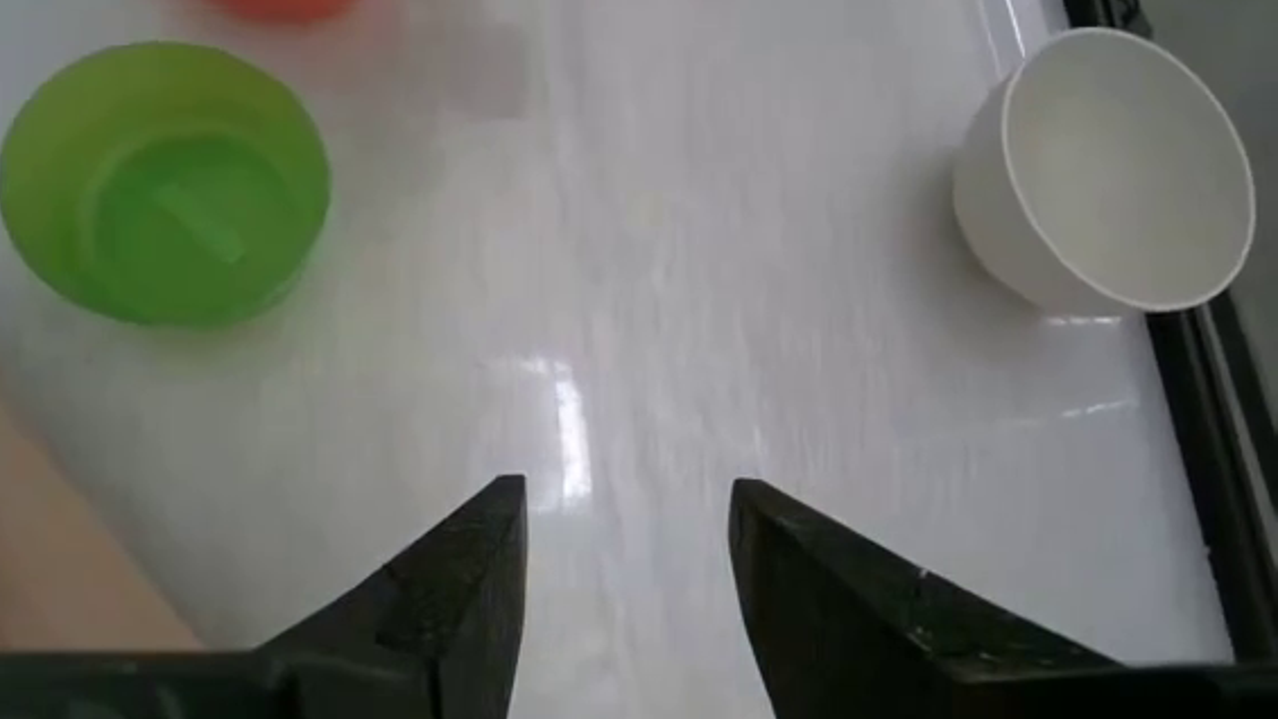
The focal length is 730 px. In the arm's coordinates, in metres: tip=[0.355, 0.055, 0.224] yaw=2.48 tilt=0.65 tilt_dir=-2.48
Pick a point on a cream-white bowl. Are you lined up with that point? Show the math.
Cream-white bowl: pixel (1102, 166)
Spot straight below the gripper: (490, 556)
Error right in the image ≈ 0.339 m
Error up in the image ≈ 0.217 m
Image right, in the arm's axes = (cos(yaw), sin(yaw)) = (cos(2.48), sin(2.48)) = (-0.789, 0.614)
Image up, in the arm's axes = (-sin(yaw), cos(yaw)) = (-0.614, -0.789)
Move = error right × image right + error up × image up = 0.339 × (-0.789, 0.614) + 0.217 × (-0.614, -0.789) = (-0.401, 0.037) m
Goal = tip + move = (0.355, 0.055) + (-0.401, 0.037) = (-0.046, 0.092) m
Length of the move = √((-0.401)² + 0.037²) = 0.403 m
Lined up (within 0.02 m)? 0.403 ≥ 0.02, so no
